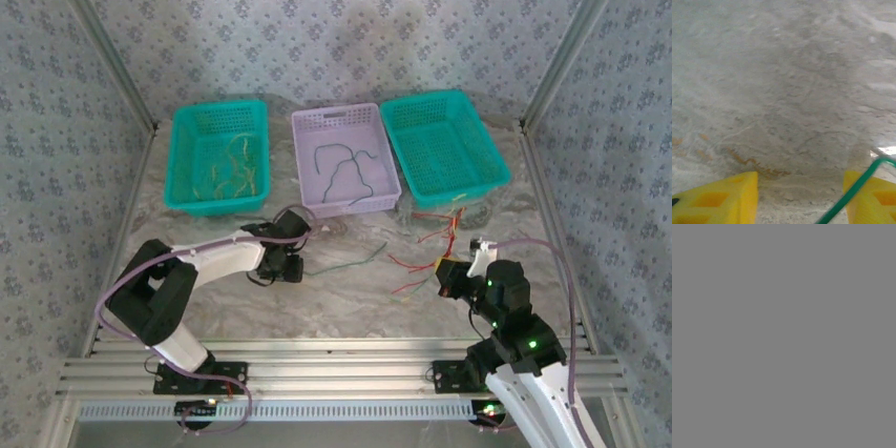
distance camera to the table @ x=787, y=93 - 3.3 inches
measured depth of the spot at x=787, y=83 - 3.2 inches
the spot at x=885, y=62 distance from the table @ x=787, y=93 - 1.8 inches
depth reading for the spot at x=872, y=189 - 2.7 inches
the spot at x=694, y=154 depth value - 3.7 inches
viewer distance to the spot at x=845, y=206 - 3.7 inches
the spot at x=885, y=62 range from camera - 3.0 inches
